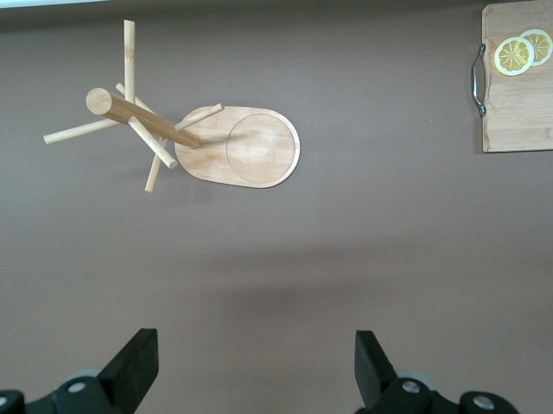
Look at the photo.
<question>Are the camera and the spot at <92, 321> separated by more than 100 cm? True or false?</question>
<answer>False.</answer>
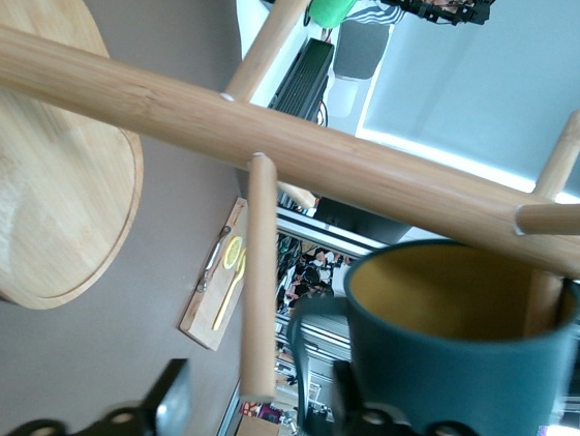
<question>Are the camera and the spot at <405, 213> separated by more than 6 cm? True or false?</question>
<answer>True.</answer>
